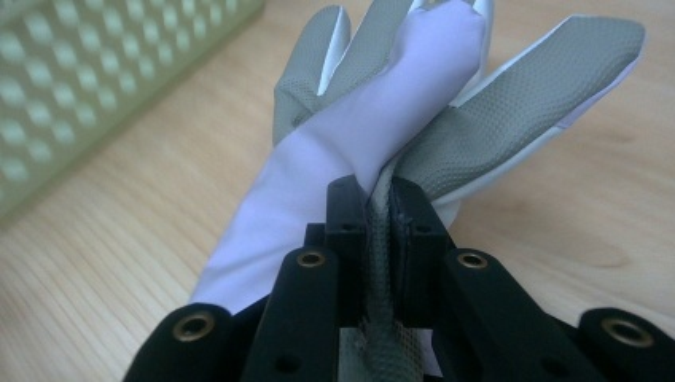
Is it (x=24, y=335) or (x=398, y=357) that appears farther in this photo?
(x=24, y=335)

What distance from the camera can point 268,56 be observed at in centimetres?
23.8

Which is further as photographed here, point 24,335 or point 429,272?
point 24,335

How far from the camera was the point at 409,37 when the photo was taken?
0.363 feet

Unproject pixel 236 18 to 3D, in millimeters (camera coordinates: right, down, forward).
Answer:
(-72, -123, 246)

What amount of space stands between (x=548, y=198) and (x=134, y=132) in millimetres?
235

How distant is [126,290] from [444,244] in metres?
0.157

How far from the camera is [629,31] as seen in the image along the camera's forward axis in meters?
0.087

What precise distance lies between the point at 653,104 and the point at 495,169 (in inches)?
5.47

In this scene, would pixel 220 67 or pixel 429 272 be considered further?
pixel 220 67

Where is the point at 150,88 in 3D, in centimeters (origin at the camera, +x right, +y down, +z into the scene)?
(-11.9, -6.5, 21.9)

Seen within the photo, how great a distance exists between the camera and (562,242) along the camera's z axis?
147 millimetres

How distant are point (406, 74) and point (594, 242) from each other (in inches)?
4.48

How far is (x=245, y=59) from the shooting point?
23.9 centimetres

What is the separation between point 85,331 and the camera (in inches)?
6.16

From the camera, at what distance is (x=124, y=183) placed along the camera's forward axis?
0.647 feet

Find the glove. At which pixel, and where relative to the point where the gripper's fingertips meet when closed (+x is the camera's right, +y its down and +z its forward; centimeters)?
(382, 102), offset (0.5, -3.2, -1.1)

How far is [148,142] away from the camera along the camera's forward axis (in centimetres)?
21.1
